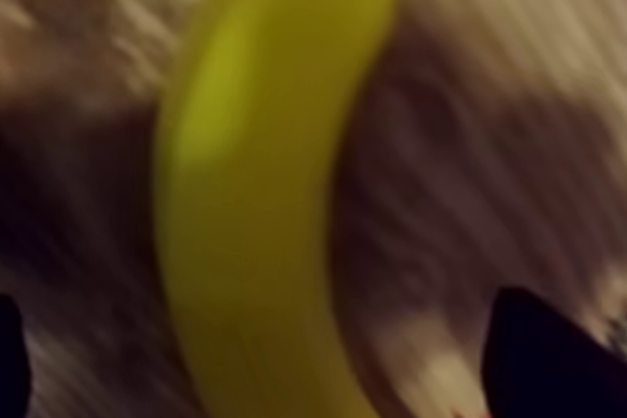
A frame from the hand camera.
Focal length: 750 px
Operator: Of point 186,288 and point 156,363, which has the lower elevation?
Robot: point 156,363
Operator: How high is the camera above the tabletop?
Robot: 0.15 metres
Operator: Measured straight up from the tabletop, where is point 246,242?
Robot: 0.03 metres
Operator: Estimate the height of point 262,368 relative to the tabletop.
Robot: 0.04 metres
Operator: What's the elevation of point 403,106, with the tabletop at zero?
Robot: 0.00 metres
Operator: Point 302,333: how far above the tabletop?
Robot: 0.03 metres
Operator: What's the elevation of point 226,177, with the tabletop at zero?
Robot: 0.03 metres
